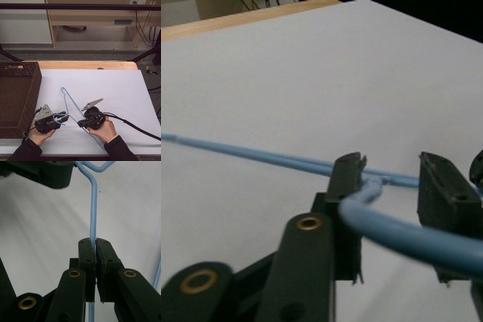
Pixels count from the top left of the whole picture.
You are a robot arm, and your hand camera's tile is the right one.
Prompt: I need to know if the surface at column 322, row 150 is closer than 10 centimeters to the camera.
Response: nope

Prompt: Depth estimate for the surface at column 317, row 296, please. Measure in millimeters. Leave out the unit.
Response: 53

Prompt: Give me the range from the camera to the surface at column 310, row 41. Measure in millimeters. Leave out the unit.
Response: 406

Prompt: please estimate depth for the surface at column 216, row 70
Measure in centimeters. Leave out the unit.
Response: 33.4

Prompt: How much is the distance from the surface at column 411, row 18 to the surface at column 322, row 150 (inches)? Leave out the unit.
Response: 15.3

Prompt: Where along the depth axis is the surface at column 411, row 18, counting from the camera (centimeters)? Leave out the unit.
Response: 50.2

